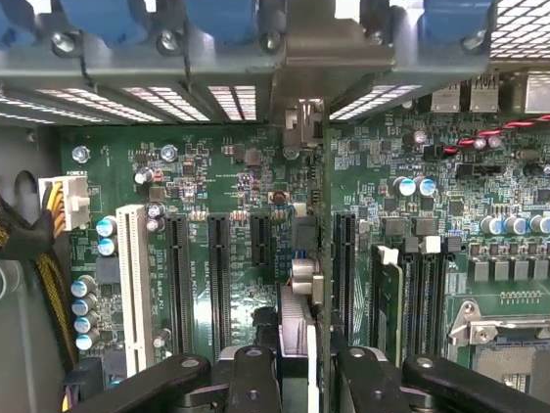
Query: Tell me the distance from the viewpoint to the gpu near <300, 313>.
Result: Maybe 5.3 inches.
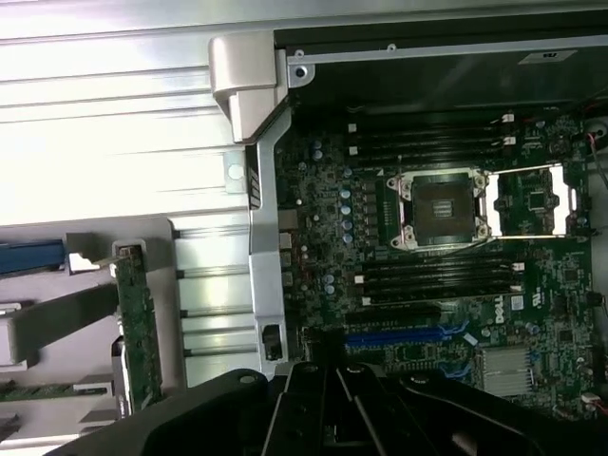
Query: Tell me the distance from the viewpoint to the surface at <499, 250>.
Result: Maybe 13.9 inches.
